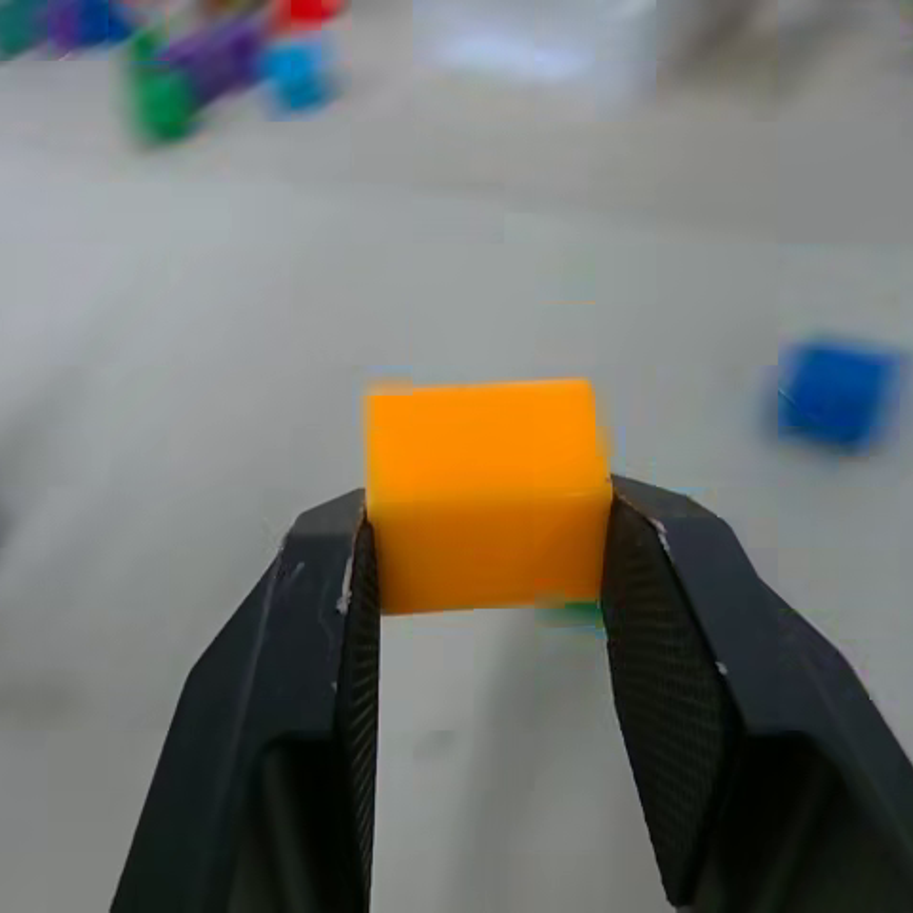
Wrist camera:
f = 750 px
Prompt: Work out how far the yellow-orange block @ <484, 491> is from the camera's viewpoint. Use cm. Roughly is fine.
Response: 9 centimeters.

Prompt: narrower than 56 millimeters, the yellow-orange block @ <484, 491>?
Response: yes

